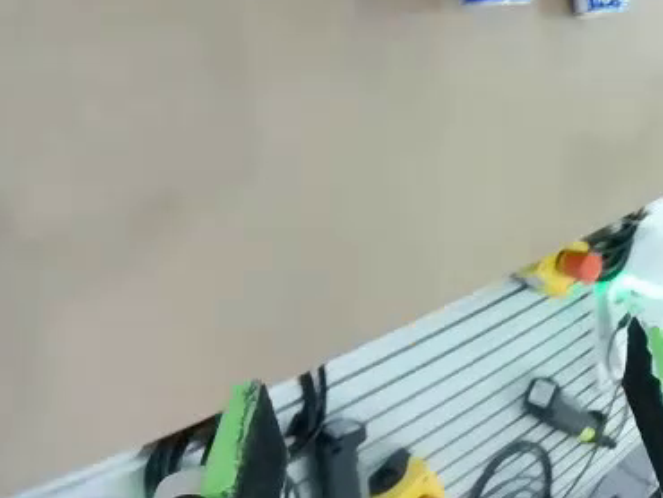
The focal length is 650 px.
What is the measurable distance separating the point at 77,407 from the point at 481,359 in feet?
1.673

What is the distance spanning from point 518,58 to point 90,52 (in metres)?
0.349

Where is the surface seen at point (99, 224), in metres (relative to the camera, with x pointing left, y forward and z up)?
(0.137, 0.368, 0.012)

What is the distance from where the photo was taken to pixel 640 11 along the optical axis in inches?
23.69

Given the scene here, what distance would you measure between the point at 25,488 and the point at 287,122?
0.959 feet

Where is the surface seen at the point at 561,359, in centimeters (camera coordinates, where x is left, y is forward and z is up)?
(-31.1, 84.3, -15.5)

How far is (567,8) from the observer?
54.2 centimetres

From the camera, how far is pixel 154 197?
1.259ft

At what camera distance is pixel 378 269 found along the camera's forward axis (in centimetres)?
48.0

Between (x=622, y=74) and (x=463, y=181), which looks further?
(x=622, y=74)

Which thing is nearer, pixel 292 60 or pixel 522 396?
pixel 292 60

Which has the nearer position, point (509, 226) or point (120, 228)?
point (120, 228)

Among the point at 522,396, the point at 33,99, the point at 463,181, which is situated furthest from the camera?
the point at 522,396

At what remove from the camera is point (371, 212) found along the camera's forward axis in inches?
18.43

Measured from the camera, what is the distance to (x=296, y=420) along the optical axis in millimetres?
611

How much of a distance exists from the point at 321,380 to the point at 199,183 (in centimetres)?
29.1

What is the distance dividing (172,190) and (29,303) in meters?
0.111

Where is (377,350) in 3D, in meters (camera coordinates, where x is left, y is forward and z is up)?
(-0.046, 0.669, -0.105)

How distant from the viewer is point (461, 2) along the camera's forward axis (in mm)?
478

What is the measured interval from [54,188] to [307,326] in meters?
0.197

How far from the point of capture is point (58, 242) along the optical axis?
0.357 meters

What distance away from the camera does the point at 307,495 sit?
24.85 inches

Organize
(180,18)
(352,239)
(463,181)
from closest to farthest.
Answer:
1. (180,18)
2. (352,239)
3. (463,181)
